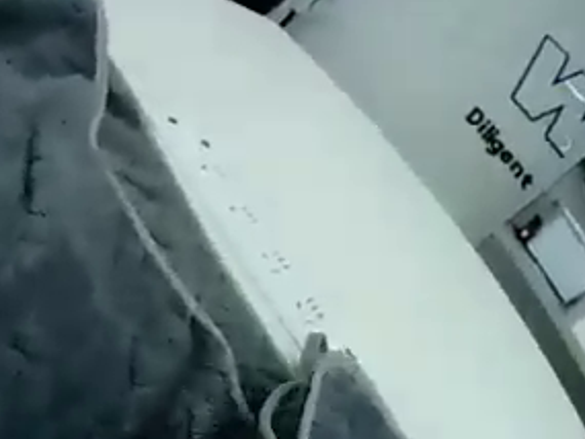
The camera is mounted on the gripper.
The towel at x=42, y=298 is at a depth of 15.1 cm.
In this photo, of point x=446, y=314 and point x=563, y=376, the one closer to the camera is point x=446, y=314.
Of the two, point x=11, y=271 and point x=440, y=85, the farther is point x=440, y=85.
